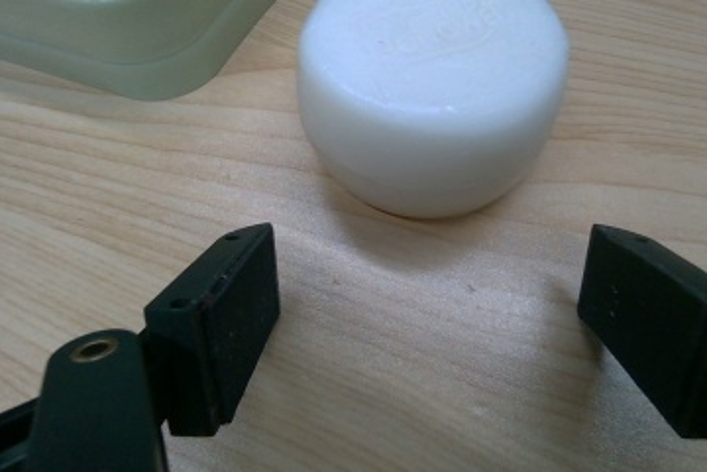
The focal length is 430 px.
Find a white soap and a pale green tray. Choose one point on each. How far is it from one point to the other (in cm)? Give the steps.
White soap: pixel (433, 97), depth ≈ 8.8 cm
Pale green tray: pixel (126, 46), depth ≈ 12.0 cm
Gap across the image ≈ 8.8 cm
Depth gap = 12.0 - 8.8 = 3.2 cm
Total distance = √(gap across the image² + depth gap²) = √(8.8² + 3.2²) = 9.4 cm
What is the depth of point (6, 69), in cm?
14.3
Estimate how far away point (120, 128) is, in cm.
13.1
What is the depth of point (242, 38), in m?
0.149
